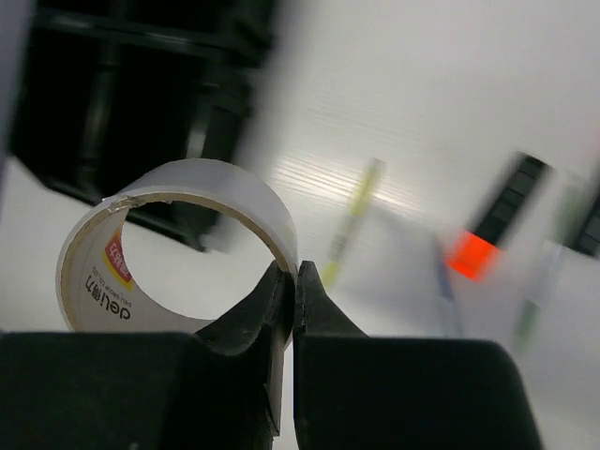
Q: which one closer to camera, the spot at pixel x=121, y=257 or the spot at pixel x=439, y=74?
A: The closer one is the spot at pixel x=121, y=257.
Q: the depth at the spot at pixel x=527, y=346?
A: I'd estimate 289mm.
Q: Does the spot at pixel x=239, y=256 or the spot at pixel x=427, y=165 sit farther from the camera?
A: The spot at pixel x=239, y=256 is deeper.
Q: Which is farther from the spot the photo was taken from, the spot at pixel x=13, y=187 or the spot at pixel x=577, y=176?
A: Probably the spot at pixel x=13, y=187.
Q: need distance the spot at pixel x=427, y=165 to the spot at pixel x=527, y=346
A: About 166mm, straight-line.
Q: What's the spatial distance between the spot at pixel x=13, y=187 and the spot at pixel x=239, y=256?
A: Around 370mm, point to point.
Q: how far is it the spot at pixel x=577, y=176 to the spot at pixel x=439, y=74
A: ~134mm
